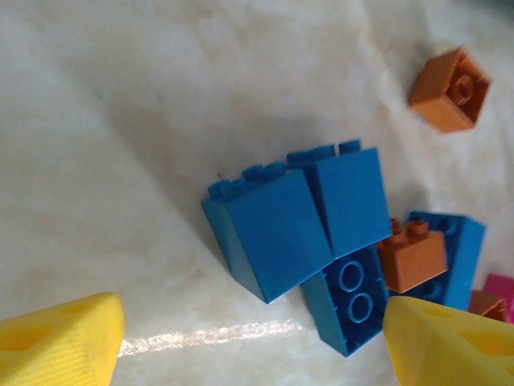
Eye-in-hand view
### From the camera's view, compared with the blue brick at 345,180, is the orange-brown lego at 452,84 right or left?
right

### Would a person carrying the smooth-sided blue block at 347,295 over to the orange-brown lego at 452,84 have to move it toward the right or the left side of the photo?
right

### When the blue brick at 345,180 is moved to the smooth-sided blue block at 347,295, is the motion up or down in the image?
down

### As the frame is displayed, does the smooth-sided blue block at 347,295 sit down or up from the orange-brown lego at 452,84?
down

